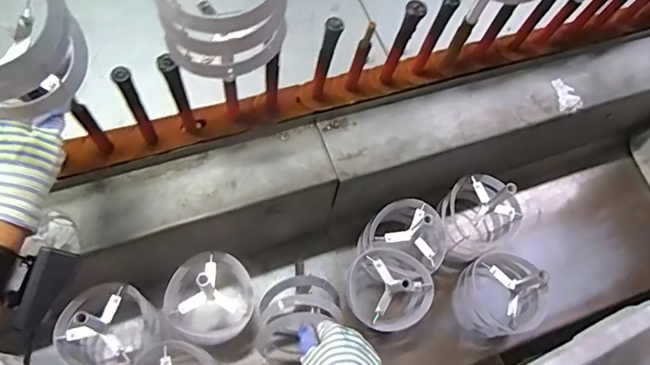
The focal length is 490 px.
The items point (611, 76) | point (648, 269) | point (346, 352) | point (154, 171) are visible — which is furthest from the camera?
point (648, 269)

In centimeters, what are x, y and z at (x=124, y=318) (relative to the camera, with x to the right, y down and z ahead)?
(-29.9, 20.2, 72.8)

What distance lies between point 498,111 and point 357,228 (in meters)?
0.277

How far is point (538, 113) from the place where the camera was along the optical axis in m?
0.730

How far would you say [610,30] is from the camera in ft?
2.560

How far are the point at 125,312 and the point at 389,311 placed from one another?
0.406 meters

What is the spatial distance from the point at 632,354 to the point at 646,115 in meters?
0.424

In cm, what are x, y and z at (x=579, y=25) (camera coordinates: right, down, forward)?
(39.0, -24.1, 74.8)

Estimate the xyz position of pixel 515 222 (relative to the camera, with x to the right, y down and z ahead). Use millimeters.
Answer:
(302, 63, 777)

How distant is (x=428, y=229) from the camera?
77.6 cm

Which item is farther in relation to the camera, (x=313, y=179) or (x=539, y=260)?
(x=539, y=260)

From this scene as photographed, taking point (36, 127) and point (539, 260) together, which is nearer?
point (36, 127)

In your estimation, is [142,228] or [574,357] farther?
[574,357]

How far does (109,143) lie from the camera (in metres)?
0.584

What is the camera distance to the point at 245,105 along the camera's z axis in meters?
0.641

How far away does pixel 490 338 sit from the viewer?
2.602 ft

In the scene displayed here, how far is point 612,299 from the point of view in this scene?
83.8cm

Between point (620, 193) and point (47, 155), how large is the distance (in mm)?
938

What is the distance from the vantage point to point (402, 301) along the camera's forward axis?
2.569ft

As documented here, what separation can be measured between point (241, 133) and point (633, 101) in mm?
637

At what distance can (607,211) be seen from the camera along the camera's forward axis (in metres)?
0.903

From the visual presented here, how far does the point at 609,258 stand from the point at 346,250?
474 millimetres

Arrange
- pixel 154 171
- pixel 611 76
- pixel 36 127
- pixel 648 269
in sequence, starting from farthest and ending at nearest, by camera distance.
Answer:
pixel 648 269, pixel 611 76, pixel 154 171, pixel 36 127
